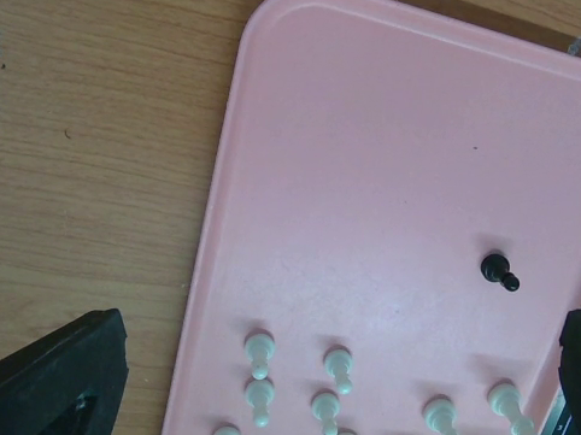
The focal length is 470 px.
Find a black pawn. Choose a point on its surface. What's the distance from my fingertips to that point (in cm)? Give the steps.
Where the fingertips would meet: pixel (343, 339), depth: about 9.5 cm
Black pawn: pixel (496, 266), depth: about 25.5 cm
Forward = object depth - fingertip depth = 25.5 - 9.5 = 16.0 cm
Right of the fingertips: about 8.4 cm
Down from the fingertips: about 1.8 cm
Straight-line distance = sqrt(forward^2 + right^2 + down^2) = sqrt(16.0^2 + 8.4^2 + 1.8^2) = 18.2 cm
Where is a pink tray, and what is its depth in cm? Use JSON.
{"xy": [405, 142], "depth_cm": 23.4}
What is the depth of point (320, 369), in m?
0.261
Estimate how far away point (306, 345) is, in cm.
25.5
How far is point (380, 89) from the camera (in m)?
0.225
